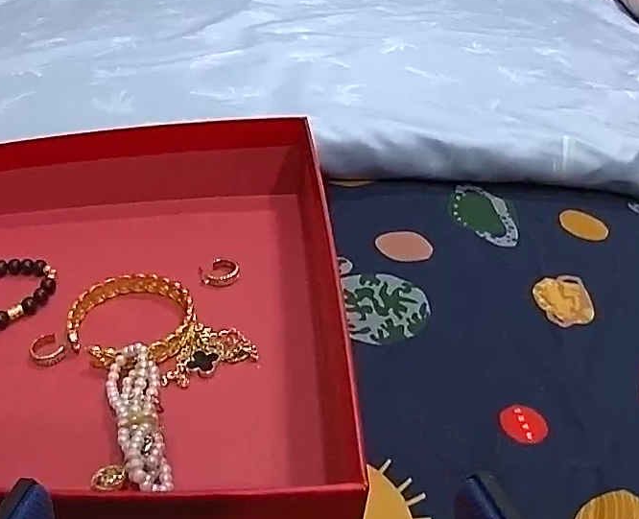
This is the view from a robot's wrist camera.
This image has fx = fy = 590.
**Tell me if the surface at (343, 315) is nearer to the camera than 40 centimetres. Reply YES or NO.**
YES.

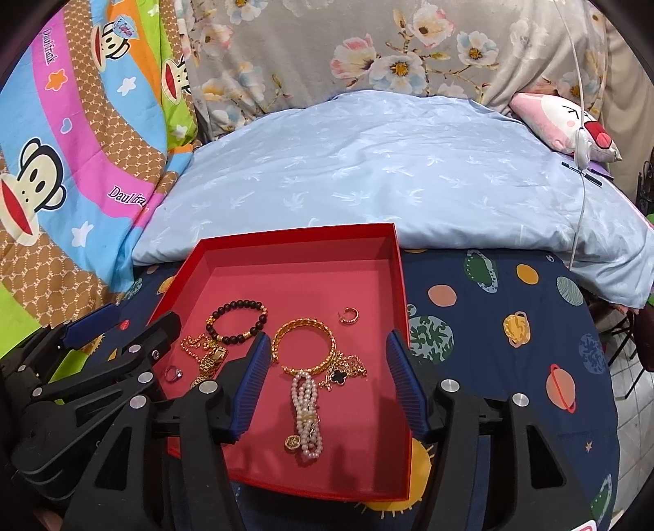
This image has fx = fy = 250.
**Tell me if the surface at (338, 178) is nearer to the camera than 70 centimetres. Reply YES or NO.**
YES.

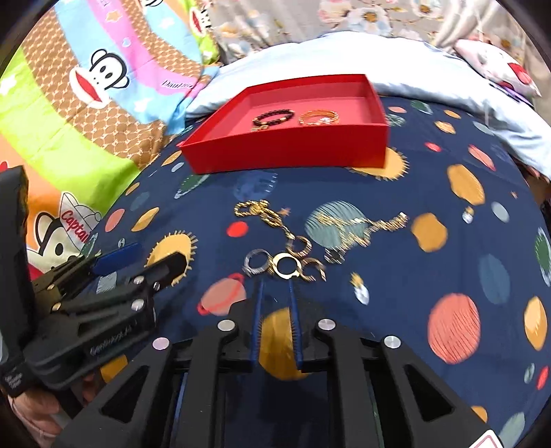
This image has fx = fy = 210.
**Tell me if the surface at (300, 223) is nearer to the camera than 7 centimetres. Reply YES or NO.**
NO.

